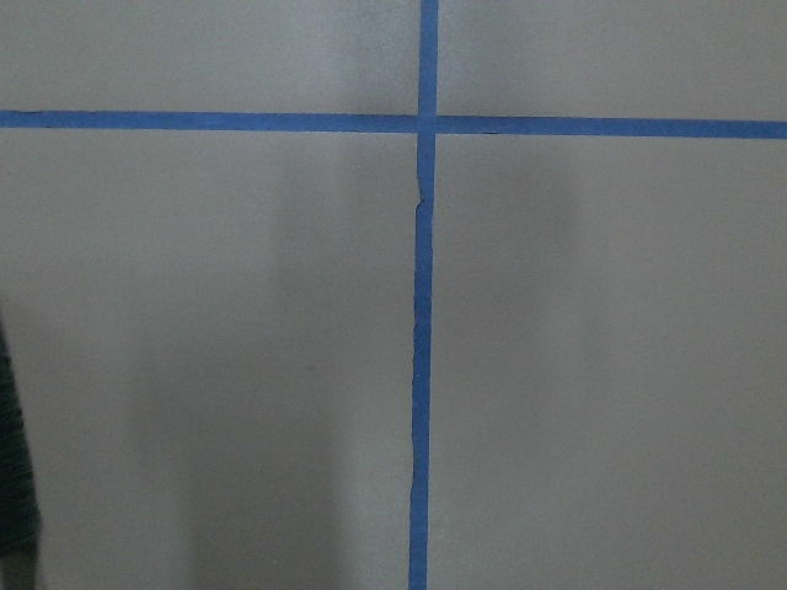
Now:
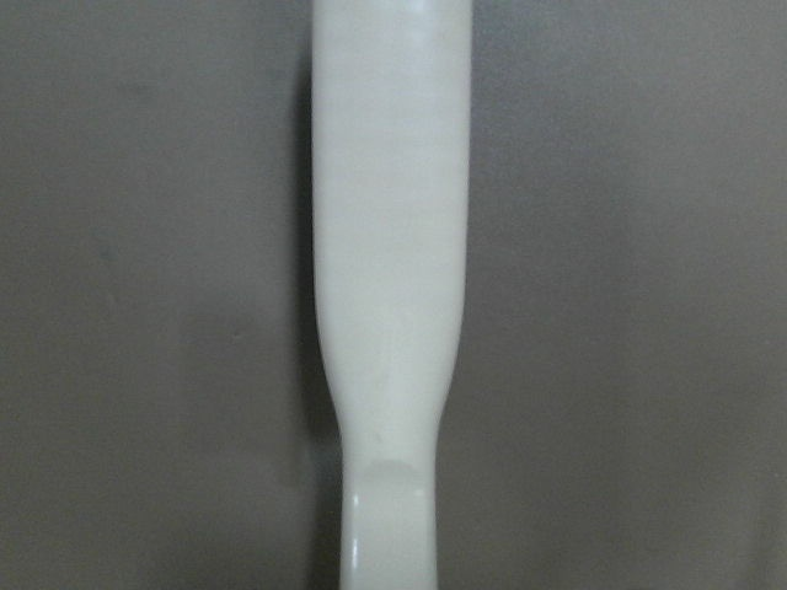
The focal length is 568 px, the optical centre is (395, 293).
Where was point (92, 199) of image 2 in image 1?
out of view
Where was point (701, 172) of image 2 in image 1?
[179, 387]
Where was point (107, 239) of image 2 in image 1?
out of view
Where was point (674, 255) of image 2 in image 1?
[175, 441]
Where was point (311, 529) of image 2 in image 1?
out of view
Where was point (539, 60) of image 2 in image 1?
[63, 344]
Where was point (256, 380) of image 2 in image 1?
out of view
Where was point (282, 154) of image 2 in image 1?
out of view
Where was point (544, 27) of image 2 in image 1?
[62, 324]
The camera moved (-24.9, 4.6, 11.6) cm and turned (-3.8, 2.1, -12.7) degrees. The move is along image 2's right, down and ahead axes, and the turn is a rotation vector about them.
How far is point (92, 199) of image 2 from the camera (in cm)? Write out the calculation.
Same point in image 1: out of view, so can't triangulate
Depth by eye ~ 19.8 cm
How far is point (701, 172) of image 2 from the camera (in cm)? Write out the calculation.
Same point in image 1: (179, 387)
Lens distortion: small
Without the rotation = (179, 387) rotated by (3.8, -2.1, 12.7) degrees = (145, 298)
Parallax in x = 145 - 701 = -556 px
Pixels from centre = 145 - 395 = -250 px
Depth = (focal length * move right - pixels from centre * move ahead) / parallax = (568 * (-24.9) - (-250) * 11.6) / (-556) = (-14143.2 - (-2900)) / (-556) = -11243.2 / (-556) = 20.2 cm
